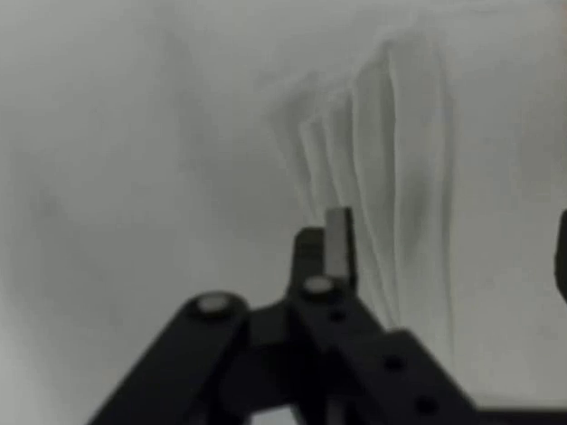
### State how much farther from the camera the spot at pixel (12, 50) is than the spot at pixel (370, 35). (Unit: cm)
3.5 centimetres.

### Is the spot at pixel (448, 388) further away from the camera than the spot at pixel (9, 214)?
No.

### Is the spot at pixel (136, 80) at a shallower depth than the spot at pixel (124, 406)?
No.

### How far apart, point to point, are the spot at pixel (370, 35) and the spot at pixel (12, 50)? (Unit: cm)
13.6 centimetres.

### what is distance between the spot at pixel (448, 388) and the spot at pixel (9, 214)
(Unit: cm)
24.3 centimetres.

### Is the spot at pixel (422, 91) in excess of 40 centimetres from the lens?
No.

### What's the 3D distance the spot at pixel (124, 406) to the spot at pixel (136, 80)? (Unit: cm)
17.4 centimetres.

